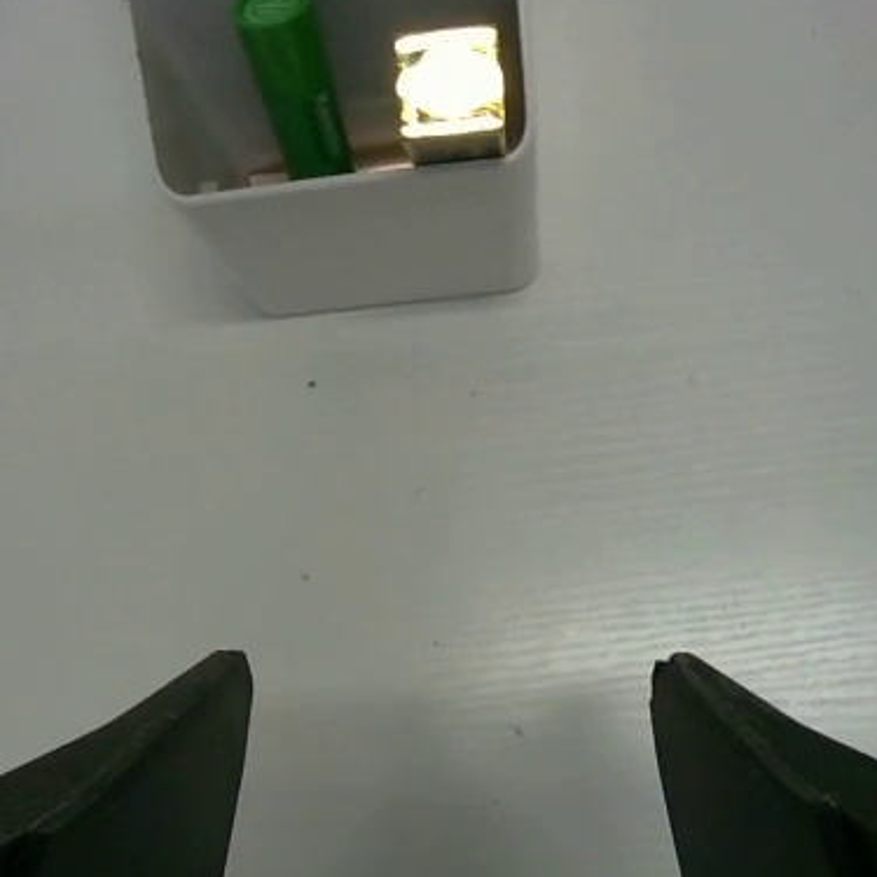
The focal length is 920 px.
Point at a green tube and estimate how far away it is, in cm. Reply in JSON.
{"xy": [274, 12], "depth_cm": 21.0}
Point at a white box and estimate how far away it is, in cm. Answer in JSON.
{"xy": [368, 237], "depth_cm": 24.4}
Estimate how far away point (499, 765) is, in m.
0.256
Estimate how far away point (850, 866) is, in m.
0.076
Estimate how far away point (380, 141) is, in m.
0.267
